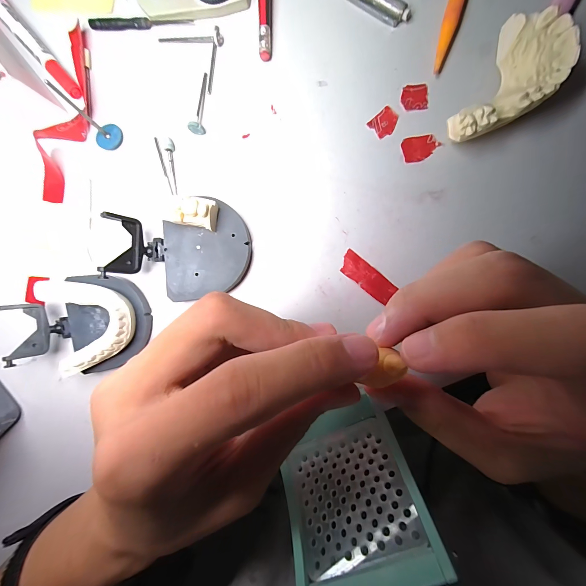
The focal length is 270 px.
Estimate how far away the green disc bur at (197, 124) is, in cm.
18.7
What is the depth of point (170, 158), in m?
0.191
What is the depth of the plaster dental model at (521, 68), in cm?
15.3
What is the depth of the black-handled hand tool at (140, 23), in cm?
19.1
